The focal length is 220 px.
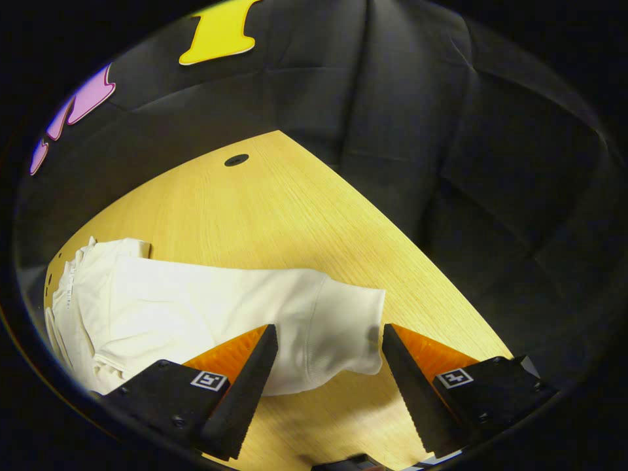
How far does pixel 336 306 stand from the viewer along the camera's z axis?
16.7 cm

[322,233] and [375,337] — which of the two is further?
[322,233]

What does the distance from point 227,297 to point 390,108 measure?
589mm

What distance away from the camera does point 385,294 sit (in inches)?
7.00

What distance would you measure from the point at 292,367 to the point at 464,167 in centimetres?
53.6

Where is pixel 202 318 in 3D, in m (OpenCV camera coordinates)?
(-0.111, 0.091, 0.171)

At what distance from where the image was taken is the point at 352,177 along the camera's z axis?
25.07 inches

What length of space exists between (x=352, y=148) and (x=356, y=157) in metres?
0.034

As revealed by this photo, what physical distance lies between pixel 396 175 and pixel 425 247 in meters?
0.267

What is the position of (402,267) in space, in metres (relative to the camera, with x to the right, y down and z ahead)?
(0.089, 0.037, 0.195)

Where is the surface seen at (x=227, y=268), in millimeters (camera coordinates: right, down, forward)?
(-94, 40, 213)

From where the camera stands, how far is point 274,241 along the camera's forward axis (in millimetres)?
236

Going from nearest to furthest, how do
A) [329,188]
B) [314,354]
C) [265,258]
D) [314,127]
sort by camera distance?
[314,354], [265,258], [329,188], [314,127]

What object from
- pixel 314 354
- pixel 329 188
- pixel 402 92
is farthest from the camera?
pixel 402 92

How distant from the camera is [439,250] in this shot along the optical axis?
0.536m

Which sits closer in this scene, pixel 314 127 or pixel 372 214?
pixel 372 214

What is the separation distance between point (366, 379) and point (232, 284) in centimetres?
16.1

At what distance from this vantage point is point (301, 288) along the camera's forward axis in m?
0.183

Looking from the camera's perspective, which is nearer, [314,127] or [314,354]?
[314,354]

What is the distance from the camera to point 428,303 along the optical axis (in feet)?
0.539

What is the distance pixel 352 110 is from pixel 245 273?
22.20 inches

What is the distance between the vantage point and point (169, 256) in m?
0.230

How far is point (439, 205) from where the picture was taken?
0.484 meters
